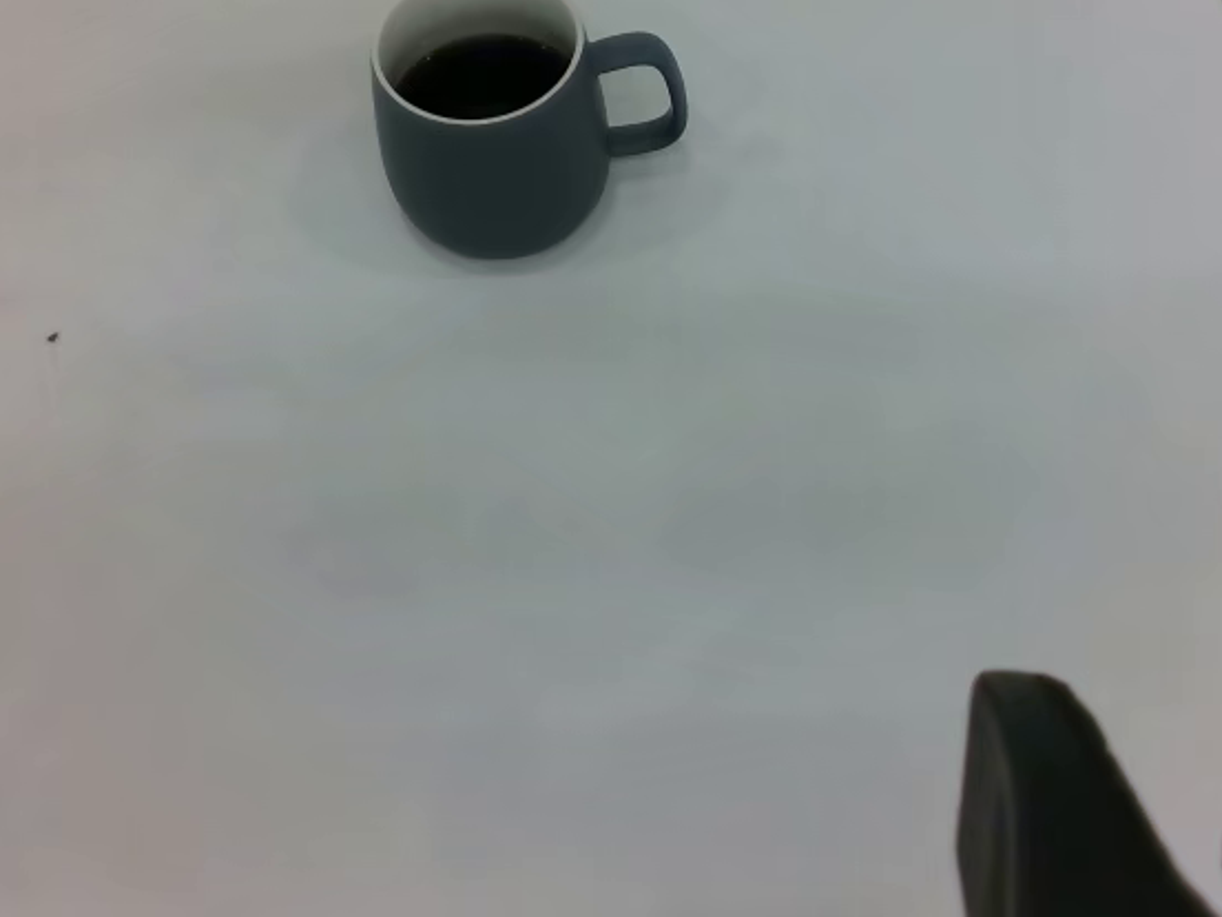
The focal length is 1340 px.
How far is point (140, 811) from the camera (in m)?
0.46
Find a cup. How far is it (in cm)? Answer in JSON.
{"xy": [492, 151], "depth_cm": 51.5}
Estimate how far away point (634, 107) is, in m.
0.61
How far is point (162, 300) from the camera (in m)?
0.57
